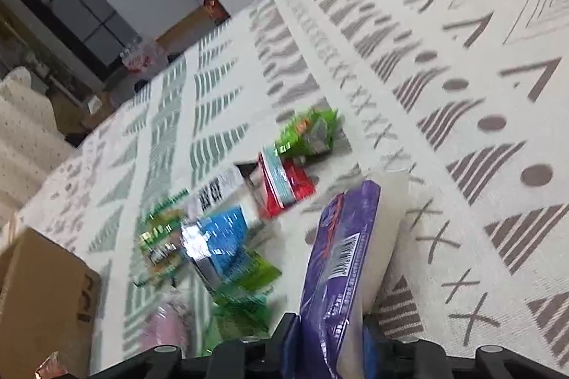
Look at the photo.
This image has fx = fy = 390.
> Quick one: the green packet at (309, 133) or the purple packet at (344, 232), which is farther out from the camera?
green packet
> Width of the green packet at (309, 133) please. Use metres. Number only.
0.039
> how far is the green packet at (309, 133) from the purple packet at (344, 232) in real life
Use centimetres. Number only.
11.9
